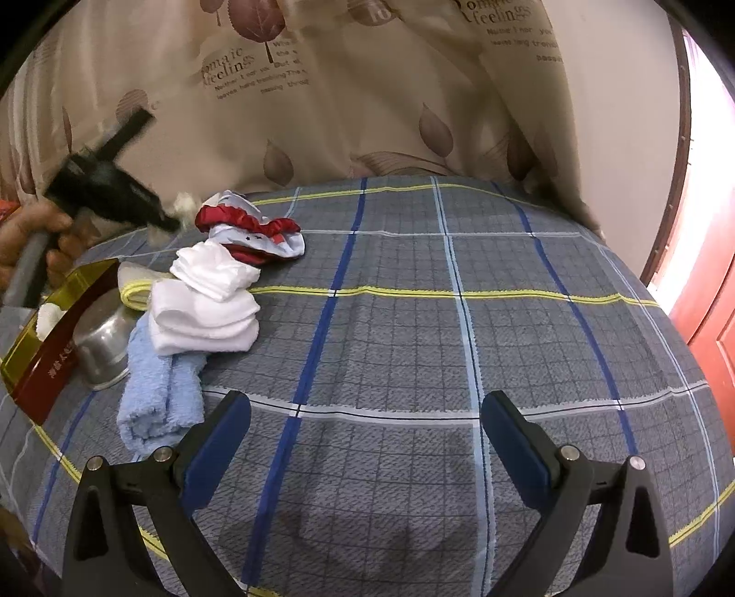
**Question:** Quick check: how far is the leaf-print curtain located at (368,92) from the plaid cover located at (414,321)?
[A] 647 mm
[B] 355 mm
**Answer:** [B]

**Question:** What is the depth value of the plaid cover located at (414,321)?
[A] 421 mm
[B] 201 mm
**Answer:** [B]

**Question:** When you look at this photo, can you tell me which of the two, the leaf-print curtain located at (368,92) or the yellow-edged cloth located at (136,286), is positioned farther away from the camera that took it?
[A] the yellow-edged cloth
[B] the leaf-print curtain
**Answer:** [B]

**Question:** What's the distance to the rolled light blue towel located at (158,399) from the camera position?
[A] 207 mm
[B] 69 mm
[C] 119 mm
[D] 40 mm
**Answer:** [C]

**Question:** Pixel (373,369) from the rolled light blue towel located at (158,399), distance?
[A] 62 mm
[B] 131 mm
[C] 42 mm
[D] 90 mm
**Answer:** [B]

